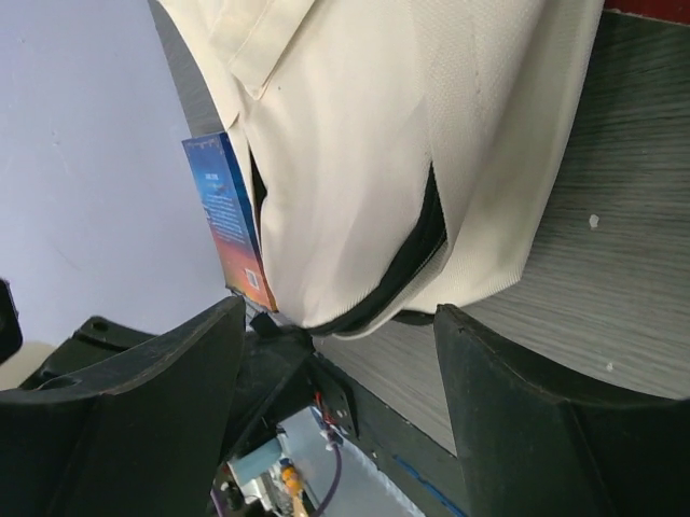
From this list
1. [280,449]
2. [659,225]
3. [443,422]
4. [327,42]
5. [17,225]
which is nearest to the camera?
[659,225]

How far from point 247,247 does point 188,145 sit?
15.4cm

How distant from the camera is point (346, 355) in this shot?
1.335 feet

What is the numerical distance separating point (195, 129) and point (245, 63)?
36.6cm

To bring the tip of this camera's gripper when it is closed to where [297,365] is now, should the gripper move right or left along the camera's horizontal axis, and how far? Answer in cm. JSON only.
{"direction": "left", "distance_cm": 2.3}

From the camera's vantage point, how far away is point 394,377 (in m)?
0.337

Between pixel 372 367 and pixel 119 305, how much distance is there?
484mm

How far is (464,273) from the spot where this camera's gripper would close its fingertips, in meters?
0.061

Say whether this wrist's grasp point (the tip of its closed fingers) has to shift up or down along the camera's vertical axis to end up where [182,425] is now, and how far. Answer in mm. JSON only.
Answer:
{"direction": "down", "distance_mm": 20}

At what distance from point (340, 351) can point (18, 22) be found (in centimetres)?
58.2

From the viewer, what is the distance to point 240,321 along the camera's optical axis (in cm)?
14.4

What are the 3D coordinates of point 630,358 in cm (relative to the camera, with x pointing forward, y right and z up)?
(16.1, 10.9, -3.9)

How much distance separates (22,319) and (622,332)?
0.726 metres

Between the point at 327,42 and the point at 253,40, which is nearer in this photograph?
the point at 327,42

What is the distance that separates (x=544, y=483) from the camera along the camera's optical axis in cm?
7.0

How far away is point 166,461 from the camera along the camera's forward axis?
0.086 m

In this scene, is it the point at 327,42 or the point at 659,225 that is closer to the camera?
the point at 659,225

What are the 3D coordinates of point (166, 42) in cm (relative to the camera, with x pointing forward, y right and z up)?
(54.3, -23.4, 28.0)

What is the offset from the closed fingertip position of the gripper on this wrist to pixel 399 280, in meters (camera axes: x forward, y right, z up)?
(0.022, 0.024, 0.009)

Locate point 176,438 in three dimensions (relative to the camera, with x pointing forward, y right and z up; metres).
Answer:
(0.090, -0.037, -0.039)

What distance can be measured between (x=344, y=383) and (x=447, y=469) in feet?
0.465

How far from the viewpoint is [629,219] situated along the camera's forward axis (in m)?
0.143

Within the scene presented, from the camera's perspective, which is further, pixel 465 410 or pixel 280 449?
pixel 280 449

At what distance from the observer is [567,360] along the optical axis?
0.187m

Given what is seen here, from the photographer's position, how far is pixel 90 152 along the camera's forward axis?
601 mm

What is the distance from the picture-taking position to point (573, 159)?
6.01 inches

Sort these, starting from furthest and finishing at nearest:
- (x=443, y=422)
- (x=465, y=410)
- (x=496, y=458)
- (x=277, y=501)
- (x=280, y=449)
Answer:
(x=277, y=501) > (x=280, y=449) > (x=443, y=422) > (x=465, y=410) > (x=496, y=458)
